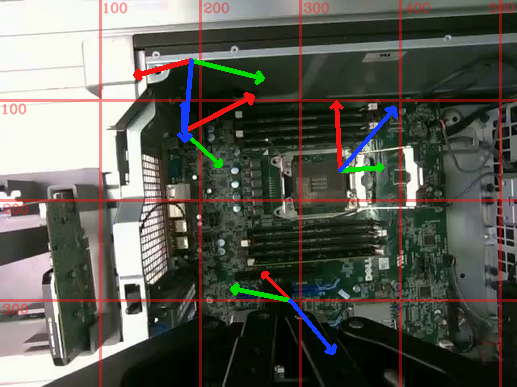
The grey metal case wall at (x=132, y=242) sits 8.0 inches from the camera.
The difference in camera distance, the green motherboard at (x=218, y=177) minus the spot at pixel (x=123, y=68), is 6.1 inches.
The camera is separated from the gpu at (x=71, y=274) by 12.1 inches.
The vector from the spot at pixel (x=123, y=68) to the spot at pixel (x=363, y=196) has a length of 10.3 inches.
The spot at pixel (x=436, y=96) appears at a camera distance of 14.1 inches.
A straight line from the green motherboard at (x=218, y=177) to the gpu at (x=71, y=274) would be 6.9 inches long.
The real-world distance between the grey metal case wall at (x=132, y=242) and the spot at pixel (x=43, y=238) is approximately 8.3 inches.
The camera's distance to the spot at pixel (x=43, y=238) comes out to 13.6 inches.
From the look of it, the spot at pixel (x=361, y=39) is 8.0 inches from the camera.
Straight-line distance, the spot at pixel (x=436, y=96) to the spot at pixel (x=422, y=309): 9.6 inches.
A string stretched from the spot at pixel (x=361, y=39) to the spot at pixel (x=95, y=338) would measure 14.6 inches.
